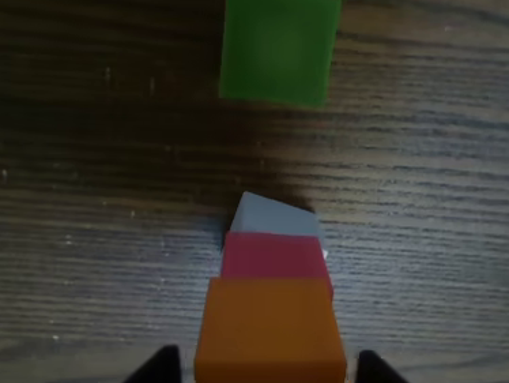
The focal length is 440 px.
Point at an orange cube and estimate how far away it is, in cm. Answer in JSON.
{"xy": [270, 363], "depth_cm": 7.5}
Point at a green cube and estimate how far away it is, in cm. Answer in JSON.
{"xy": [282, 18], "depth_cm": 9.8}
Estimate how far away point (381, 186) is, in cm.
14.3
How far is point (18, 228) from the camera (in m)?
0.146
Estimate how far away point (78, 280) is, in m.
0.154
